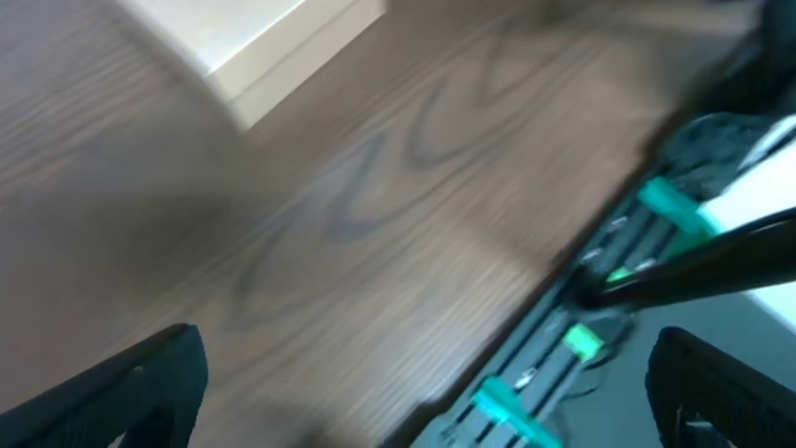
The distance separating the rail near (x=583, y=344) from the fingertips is 0.339 m.
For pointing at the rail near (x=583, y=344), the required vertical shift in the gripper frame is down.
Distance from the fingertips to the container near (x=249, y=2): 0.364 m.
